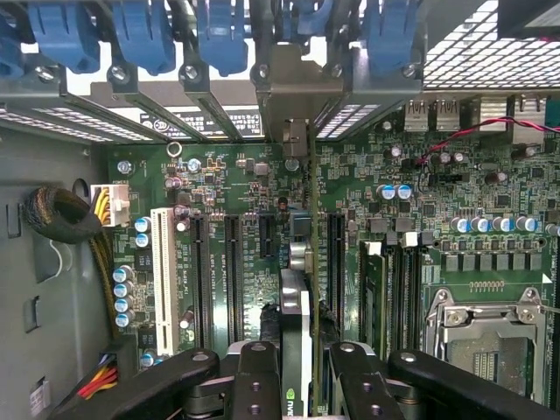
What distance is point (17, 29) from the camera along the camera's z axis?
89 mm

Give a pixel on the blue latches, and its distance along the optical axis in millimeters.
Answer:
(220, 35), 83 millimeters

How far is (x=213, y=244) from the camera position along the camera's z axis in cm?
20.9

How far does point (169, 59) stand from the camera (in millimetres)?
89

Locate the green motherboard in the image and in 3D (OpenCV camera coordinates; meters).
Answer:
[220,188], at (-0.035, -0.015, 0.207)

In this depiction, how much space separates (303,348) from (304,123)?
0.086 m

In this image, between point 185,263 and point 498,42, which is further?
point 185,263

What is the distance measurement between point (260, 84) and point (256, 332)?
0.160m

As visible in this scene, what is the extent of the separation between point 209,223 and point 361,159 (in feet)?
0.325

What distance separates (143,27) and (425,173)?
17.6 cm

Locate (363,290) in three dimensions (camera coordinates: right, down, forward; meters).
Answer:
(0.051, 0.047, 0.209)

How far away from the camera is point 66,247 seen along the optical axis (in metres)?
0.169

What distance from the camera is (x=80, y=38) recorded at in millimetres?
84

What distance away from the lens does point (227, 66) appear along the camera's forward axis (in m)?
0.090

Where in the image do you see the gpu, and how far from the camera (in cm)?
(296, 305), 12.4 cm

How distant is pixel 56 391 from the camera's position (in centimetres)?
16.6

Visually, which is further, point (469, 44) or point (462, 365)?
point (462, 365)

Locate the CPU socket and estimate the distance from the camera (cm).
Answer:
(486, 337), 21.3 cm

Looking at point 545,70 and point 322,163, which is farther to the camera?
point 322,163

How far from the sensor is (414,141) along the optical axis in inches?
8.01

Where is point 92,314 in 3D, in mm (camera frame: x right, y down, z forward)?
(-108, 58, 197)
